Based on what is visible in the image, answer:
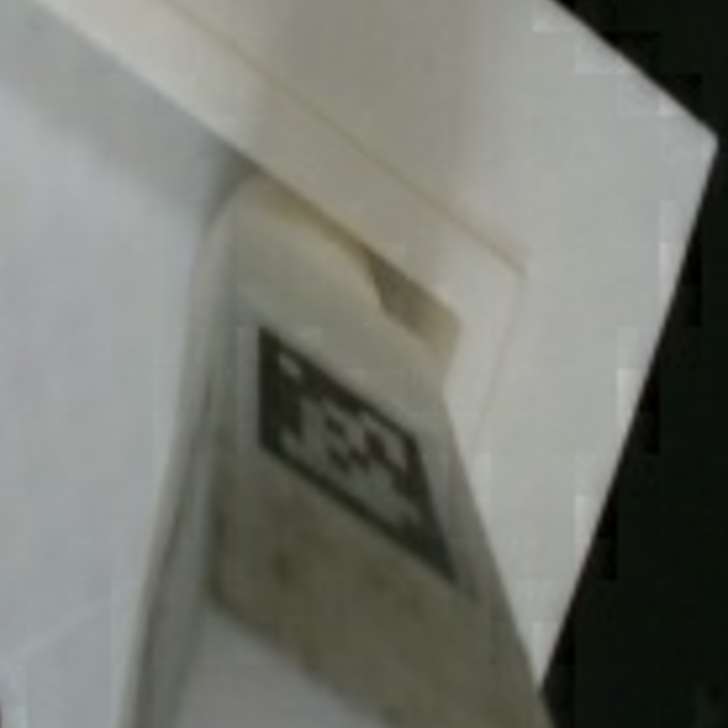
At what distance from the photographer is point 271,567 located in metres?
0.069

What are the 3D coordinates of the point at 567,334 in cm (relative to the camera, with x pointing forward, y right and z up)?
(12.6, 3.0, 0.2)

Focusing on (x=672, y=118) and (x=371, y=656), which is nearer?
(x=371, y=656)

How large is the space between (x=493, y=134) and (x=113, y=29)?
54 millimetres

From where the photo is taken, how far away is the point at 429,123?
0.118 metres

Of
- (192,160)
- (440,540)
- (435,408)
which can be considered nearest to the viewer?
(440,540)

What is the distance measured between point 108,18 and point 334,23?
0.102 feet

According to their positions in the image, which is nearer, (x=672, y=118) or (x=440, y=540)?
(x=440, y=540)

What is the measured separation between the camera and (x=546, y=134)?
121 mm

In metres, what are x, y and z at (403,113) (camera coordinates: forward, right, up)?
(0.117, 0.006, 0.020)

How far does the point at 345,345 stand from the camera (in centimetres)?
10.5

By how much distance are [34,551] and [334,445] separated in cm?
8.8

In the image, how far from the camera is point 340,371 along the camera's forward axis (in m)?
0.094

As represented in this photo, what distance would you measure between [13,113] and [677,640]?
0.135m

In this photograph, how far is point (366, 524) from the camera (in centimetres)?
8.1

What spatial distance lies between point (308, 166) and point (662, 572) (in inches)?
3.49

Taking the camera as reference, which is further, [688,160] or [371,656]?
[688,160]

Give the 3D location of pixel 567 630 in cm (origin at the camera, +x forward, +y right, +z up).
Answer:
(16.5, 3.9, -2.9)

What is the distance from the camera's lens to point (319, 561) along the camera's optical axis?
0.073 meters

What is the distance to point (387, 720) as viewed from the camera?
2.54 inches

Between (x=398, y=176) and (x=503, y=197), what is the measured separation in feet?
0.050

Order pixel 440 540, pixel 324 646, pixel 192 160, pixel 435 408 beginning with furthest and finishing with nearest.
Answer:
pixel 192 160, pixel 435 408, pixel 440 540, pixel 324 646

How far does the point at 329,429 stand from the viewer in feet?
0.279
